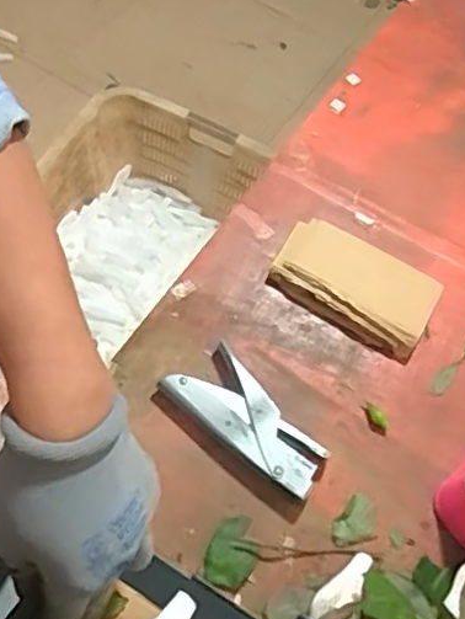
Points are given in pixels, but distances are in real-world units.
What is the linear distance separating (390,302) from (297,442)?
6.38 inches

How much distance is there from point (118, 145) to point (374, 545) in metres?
1.143

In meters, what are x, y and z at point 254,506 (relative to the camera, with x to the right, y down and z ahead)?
(0.018, 0.162, 0.602)

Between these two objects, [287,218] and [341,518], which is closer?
[341,518]

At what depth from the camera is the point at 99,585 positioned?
39.0 centimetres

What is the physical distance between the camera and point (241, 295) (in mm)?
687

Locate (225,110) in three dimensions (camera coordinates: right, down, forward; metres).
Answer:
(-0.018, -0.547, 1.879)

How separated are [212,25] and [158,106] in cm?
68.6

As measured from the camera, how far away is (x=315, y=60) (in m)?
1.891

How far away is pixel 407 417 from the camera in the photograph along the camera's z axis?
64.9cm

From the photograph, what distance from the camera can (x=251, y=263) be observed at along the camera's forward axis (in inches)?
27.53

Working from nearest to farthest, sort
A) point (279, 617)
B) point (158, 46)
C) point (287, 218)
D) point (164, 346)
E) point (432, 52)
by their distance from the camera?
point (279, 617) → point (164, 346) → point (287, 218) → point (432, 52) → point (158, 46)

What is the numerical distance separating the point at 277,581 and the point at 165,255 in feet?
3.204

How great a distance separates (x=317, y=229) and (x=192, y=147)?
30.51 inches

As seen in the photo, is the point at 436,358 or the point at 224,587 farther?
the point at 436,358

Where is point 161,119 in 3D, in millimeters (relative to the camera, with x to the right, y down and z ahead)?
(-144, -385, 1395)

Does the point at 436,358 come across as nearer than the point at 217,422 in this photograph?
No

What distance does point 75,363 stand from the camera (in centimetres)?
37.4

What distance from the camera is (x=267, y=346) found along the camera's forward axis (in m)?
0.665

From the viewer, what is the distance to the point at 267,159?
1.316 meters

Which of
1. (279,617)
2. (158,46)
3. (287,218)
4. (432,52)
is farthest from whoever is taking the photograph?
(158,46)

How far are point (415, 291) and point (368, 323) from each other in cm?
5.6

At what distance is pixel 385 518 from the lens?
1.975 feet
